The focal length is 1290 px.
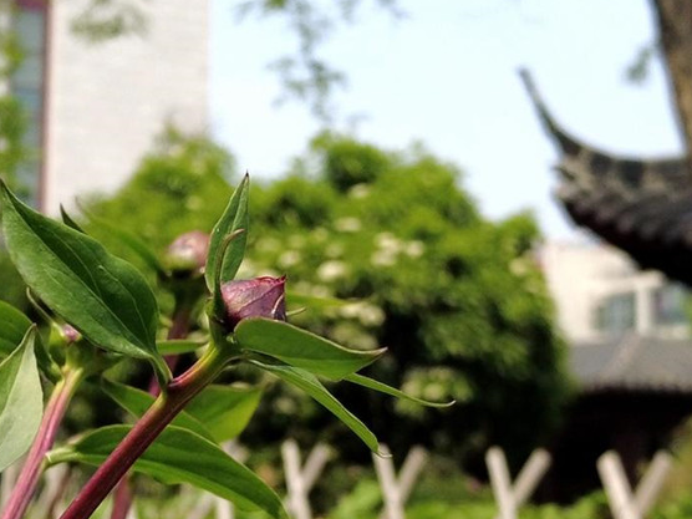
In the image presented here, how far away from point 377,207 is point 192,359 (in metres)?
3.05

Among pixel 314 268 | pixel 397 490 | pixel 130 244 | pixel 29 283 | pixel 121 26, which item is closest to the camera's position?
pixel 29 283

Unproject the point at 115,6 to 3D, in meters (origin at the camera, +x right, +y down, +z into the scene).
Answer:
(-0.98, -1.07, 5.48)

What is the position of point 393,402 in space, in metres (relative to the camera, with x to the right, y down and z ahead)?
(0.23, 0.69, 6.21)

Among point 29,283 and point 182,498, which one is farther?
point 182,498

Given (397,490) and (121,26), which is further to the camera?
(121,26)

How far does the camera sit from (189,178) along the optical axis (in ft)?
23.5

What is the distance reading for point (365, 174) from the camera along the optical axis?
7042mm

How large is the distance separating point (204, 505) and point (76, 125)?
28.4 ft

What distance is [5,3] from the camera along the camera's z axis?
31.7 feet

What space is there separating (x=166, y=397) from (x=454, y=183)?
660cm

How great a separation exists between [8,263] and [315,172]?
1.70 metres

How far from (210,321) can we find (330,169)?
6813mm

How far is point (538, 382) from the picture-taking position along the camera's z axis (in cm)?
649

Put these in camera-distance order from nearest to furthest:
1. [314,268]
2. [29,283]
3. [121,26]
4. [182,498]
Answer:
[29,283] < [182,498] < [121,26] < [314,268]

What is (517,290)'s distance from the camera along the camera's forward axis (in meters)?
6.44

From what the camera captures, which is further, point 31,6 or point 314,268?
point 31,6

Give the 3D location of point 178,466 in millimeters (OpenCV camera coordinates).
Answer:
(-38, 46, 290)

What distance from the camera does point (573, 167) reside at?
4912 mm

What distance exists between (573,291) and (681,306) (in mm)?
3093

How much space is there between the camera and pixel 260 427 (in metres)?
5.98

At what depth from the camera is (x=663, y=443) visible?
11.6 metres

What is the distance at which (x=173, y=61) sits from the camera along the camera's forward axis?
11.8m
